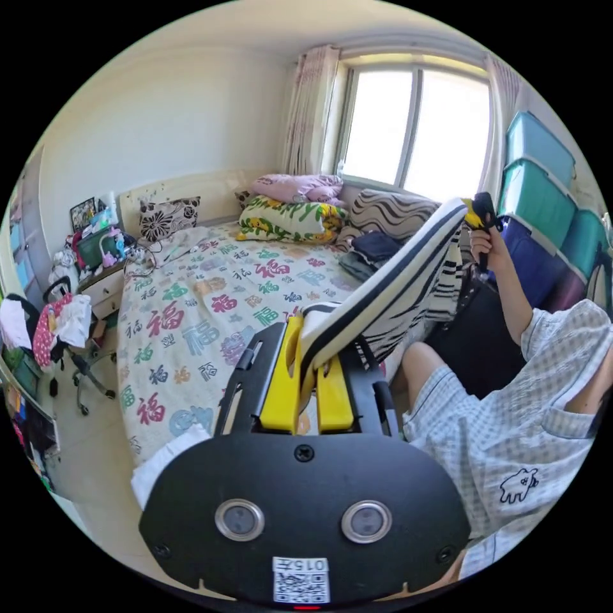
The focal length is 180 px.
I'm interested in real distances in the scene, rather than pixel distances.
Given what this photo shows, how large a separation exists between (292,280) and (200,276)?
56.3cm

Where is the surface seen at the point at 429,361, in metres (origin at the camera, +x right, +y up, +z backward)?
(0.450, -0.181, -0.565)

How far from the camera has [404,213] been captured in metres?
1.015

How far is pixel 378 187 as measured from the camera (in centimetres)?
133.7

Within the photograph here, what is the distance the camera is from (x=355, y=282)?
1060 mm

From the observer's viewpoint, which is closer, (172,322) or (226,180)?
(172,322)

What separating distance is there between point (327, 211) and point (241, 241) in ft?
2.389

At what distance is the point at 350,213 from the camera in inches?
52.10

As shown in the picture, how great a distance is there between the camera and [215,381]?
0.524m

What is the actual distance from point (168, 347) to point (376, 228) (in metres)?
1.440

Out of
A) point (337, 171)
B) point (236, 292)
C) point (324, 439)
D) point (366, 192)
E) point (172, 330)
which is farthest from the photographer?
point (337, 171)

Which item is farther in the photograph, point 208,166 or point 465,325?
point 208,166

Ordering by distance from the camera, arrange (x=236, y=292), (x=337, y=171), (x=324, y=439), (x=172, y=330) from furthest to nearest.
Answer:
(x=337, y=171), (x=236, y=292), (x=172, y=330), (x=324, y=439)

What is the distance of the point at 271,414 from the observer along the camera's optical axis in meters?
0.063

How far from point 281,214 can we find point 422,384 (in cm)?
144.0

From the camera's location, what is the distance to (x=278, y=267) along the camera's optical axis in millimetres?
1081

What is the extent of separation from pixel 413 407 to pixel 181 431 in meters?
0.744

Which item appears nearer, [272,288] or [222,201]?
[272,288]

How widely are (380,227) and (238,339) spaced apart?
118.4 centimetres

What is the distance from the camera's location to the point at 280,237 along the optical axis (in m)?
1.422

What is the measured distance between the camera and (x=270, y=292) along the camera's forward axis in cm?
88.4

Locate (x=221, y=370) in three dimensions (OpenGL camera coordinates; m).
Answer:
(-0.296, -0.200, -0.556)

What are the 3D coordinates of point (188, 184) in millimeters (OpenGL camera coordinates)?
(-1242, 1327, -1325)
